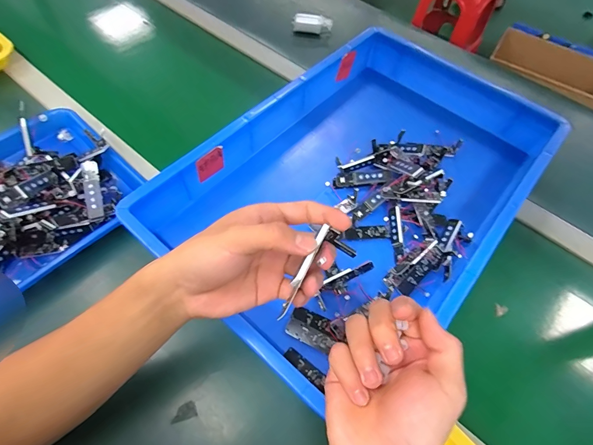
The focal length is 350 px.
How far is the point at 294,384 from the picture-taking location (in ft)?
1.052

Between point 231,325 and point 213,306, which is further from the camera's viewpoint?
point 231,325

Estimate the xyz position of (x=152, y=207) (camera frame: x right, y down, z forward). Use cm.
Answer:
(-17.9, -1.8, 43.1)

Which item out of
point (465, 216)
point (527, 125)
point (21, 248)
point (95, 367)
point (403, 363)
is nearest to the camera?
point (403, 363)

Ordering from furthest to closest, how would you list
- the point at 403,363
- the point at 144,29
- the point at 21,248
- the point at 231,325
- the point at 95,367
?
the point at 144,29 → the point at 21,248 → the point at 231,325 → the point at 95,367 → the point at 403,363

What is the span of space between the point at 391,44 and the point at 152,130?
1.883 m

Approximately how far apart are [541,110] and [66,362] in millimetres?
701

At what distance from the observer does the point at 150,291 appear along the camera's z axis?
0.858ft

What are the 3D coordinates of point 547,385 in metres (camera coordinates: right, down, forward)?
(0.387, 0.251, 0.533)

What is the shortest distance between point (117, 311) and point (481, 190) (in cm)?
51.3

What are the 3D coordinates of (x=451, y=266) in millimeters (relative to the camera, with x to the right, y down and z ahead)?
(199, 57, 445)

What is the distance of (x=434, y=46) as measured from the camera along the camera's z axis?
74.4cm

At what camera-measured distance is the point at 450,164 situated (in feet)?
1.808

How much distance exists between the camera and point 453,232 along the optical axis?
0.456m

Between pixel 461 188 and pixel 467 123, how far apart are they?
0.157m

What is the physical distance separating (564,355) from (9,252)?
792mm

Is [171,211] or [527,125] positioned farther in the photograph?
[527,125]

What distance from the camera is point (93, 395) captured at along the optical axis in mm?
284

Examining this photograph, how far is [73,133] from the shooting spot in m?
0.550

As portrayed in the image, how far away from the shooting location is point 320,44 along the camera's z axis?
0.772 metres

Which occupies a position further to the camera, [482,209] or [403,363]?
[482,209]

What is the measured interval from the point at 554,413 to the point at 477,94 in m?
0.515

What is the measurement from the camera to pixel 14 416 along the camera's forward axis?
0.907 ft
